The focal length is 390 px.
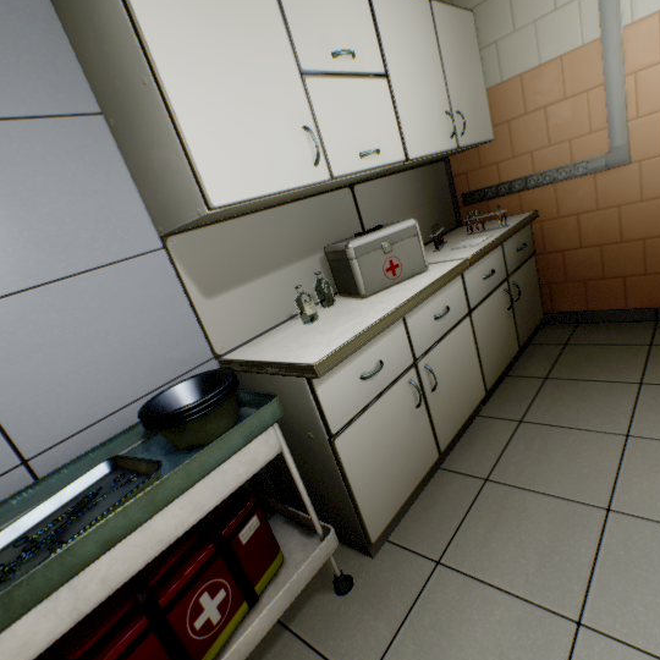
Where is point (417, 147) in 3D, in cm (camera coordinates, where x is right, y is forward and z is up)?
(48, 213, 98)

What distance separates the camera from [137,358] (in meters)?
1.53

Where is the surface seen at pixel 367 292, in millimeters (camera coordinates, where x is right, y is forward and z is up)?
(190, 1922, 179)

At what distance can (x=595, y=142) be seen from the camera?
2530 mm

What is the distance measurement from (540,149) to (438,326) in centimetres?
178

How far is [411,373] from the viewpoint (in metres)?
1.78

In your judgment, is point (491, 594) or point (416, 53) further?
point (416, 53)

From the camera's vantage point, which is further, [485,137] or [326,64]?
[485,137]

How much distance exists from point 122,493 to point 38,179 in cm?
104

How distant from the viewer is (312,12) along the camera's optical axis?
5.32 ft

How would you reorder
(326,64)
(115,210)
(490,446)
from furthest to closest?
(490,446) → (326,64) → (115,210)

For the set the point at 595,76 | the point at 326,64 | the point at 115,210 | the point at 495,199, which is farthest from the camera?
the point at 495,199

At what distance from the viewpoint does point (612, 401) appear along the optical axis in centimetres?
204

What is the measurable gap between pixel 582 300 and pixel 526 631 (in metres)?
2.53

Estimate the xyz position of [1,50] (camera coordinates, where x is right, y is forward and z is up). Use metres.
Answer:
(-1.00, 1.30, 0.85)

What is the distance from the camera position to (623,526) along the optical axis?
1.38 meters

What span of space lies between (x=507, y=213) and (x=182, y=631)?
3.23 metres

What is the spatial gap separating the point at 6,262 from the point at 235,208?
0.72 m

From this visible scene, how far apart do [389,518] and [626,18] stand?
303 cm

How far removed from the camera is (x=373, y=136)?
1.87 metres

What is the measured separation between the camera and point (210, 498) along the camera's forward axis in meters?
1.14

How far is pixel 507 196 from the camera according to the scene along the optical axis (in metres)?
3.02
